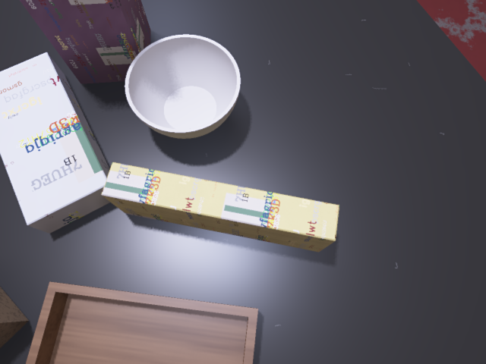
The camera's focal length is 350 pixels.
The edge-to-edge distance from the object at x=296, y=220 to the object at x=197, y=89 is 1.3 inches.
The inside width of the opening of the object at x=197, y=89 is 3.2 inches.
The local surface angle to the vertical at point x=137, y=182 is 90°.
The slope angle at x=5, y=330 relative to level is 90°.
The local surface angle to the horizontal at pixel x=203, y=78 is 54°.
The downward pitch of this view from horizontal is 71°.
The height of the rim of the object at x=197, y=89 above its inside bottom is 1.6 inches.
